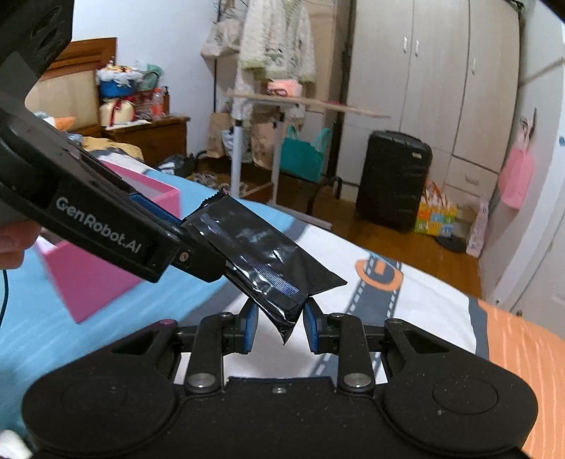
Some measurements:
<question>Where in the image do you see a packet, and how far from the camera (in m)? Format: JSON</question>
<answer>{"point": [261, 261], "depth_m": 0.128}</answer>
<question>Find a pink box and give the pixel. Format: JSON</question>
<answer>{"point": [95, 282]}</answer>
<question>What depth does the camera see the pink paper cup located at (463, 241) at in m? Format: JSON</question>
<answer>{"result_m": null}</answer>
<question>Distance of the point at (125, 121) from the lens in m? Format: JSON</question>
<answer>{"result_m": 1.106}</answer>
